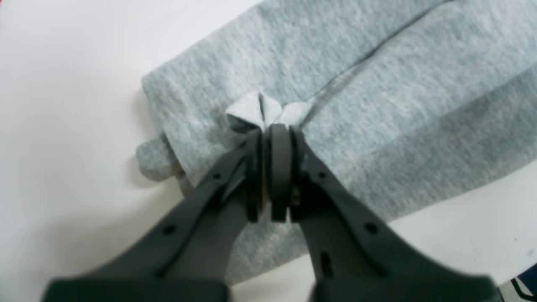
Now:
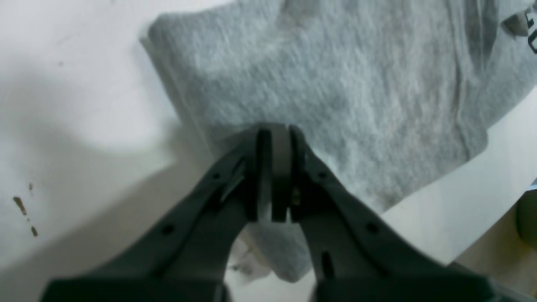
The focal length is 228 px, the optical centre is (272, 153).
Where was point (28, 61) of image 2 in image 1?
out of view
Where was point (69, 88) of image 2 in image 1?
out of view
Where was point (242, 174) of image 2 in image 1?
on the gripper
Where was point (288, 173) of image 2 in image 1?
on the gripper
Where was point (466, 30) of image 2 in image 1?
out of view
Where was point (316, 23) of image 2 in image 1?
out of view
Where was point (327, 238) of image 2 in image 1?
on the gripper
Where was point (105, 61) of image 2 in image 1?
out of view
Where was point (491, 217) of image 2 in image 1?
out of view
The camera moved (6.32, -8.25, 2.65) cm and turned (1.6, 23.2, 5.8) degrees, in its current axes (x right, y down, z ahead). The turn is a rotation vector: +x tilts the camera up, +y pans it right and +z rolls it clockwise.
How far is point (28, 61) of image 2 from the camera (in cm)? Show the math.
Same point in image 1: out of view, so can't triangulate
Depth by eye ≈ 11.3 cm
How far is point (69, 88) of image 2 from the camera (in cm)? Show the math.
Same point in image 1: out of view, so can't triangulate
Depth by eye ≈ 11.8 cm
